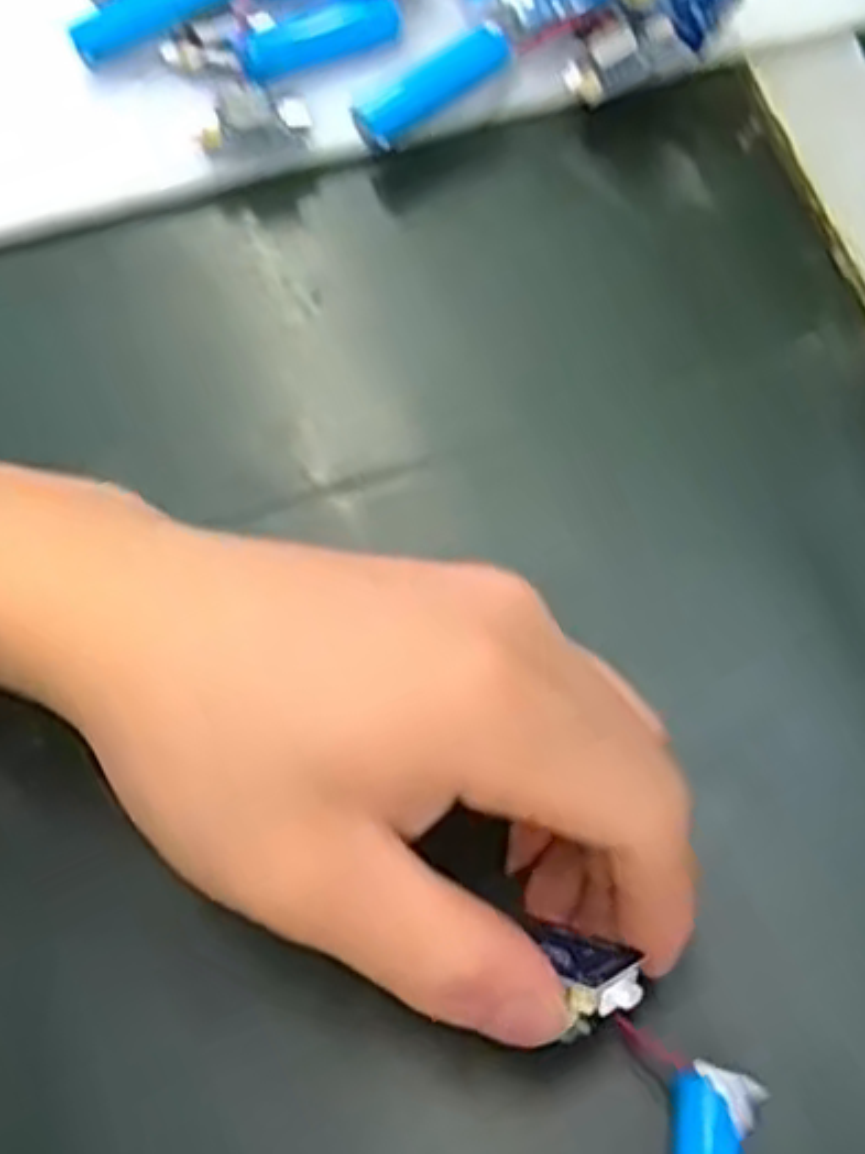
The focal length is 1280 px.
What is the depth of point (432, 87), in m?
0.36
